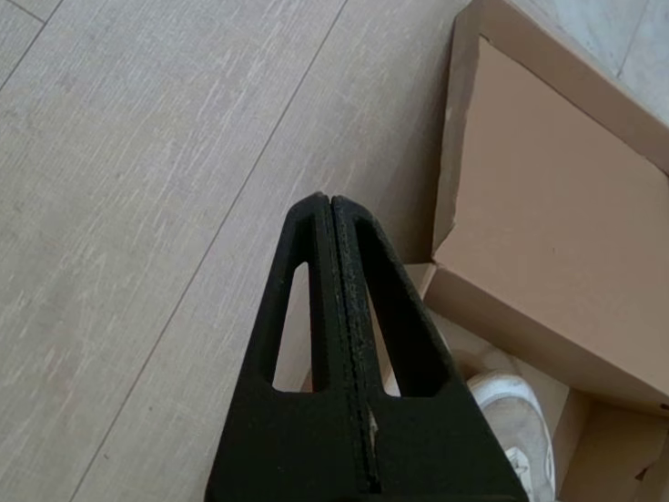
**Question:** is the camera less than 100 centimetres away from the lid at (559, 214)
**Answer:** Yes.

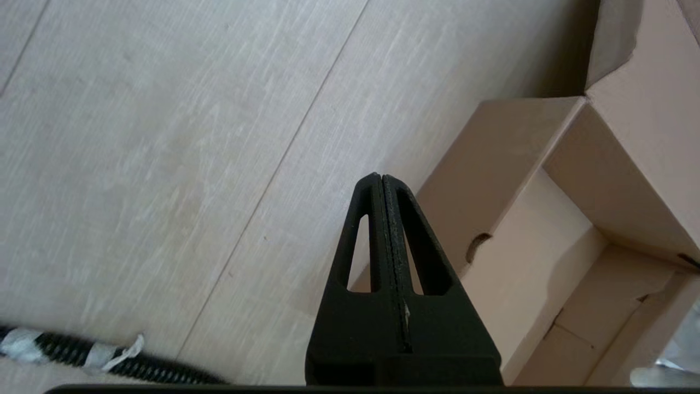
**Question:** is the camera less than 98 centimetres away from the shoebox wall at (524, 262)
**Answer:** Yes.

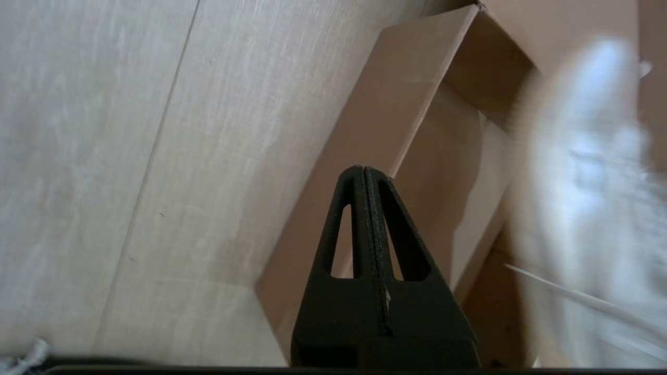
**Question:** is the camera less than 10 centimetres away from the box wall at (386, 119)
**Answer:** No.

